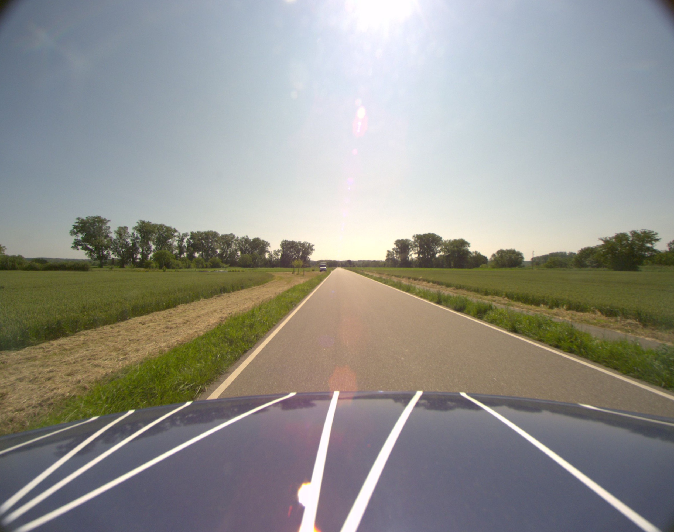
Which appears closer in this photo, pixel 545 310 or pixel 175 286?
pixel 545 310

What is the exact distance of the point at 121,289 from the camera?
16.7m

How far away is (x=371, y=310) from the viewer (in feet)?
29.9

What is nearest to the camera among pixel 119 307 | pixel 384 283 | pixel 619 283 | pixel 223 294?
pixel 119 307

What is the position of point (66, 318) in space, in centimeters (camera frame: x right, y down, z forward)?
(-909, 175, 822)

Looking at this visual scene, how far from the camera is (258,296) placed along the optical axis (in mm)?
16147

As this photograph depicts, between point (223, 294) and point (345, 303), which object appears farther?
point (223, 294)

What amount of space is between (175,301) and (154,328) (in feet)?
14.4

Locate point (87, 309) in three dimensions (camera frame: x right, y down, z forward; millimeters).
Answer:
(-9331, 1614, 9146)

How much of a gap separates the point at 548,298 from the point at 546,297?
81 centimetres

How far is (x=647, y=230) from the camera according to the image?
7429 cm

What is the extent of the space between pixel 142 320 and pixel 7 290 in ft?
47.8

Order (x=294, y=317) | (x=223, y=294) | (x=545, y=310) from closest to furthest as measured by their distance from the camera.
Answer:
(x=294, y=317), (x=545, y=310), (x=223, y=294)

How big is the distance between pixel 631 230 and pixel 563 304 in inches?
4134

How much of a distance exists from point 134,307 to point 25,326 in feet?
10.1

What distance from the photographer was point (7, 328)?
6.71 meters

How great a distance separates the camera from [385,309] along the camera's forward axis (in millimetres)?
9356

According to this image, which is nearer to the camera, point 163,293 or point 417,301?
point 417,301

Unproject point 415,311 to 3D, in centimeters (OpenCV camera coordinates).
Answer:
(289, 169, 904)

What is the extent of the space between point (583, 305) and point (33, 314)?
796 inches

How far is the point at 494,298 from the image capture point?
46.6ft

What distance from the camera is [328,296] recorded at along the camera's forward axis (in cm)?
1364

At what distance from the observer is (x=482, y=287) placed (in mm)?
17382
